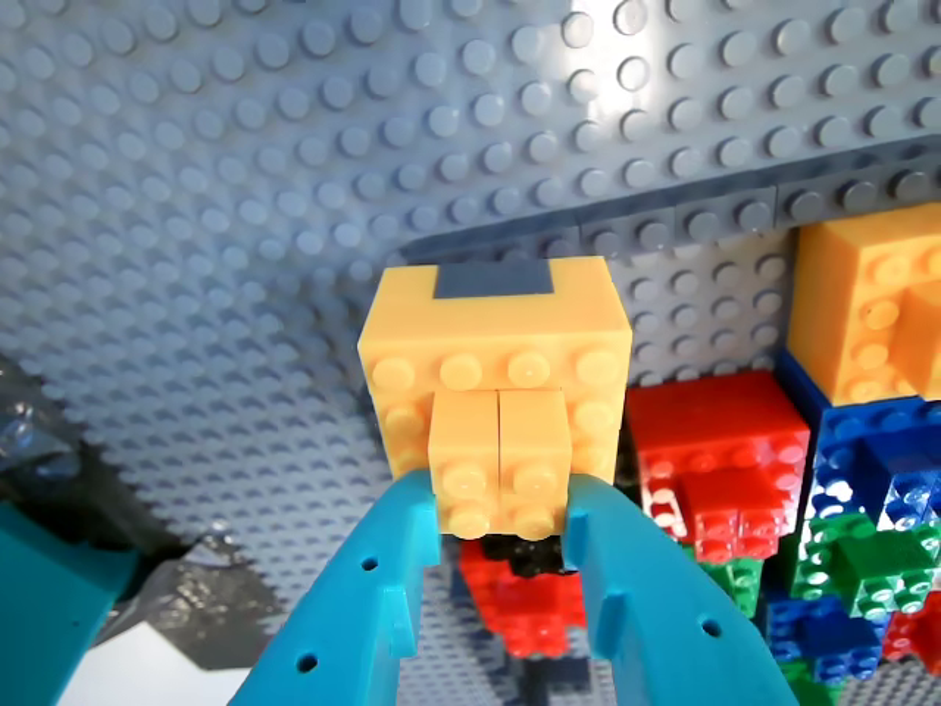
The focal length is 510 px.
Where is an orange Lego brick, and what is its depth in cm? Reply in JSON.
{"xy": [857, 271], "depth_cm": 7.5}
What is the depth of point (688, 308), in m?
0.098
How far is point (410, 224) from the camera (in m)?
0.093
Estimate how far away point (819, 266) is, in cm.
8.6
